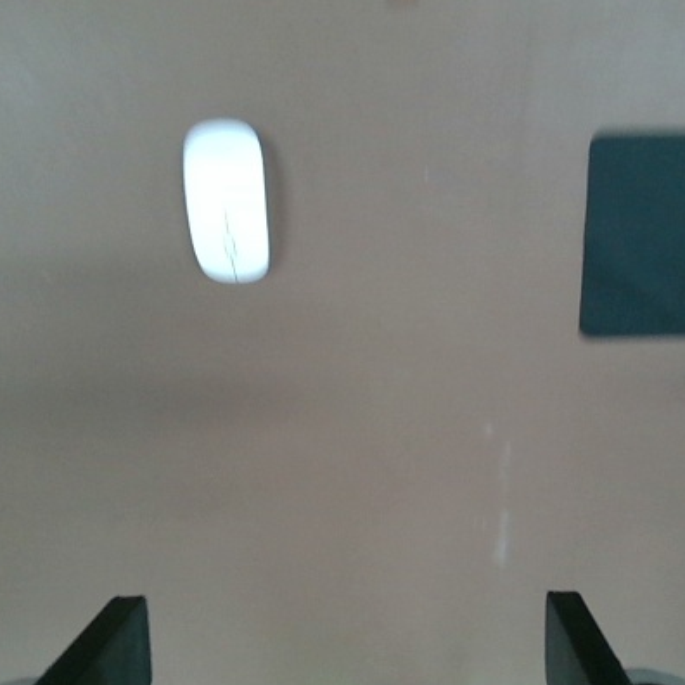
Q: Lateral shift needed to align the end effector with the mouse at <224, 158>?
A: 12 centimetres left or so.
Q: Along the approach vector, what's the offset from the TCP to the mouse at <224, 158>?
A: 35 centimetres along the approach axis.
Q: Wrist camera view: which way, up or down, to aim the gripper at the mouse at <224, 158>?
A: Up, toward the mouse at <224, 158>.
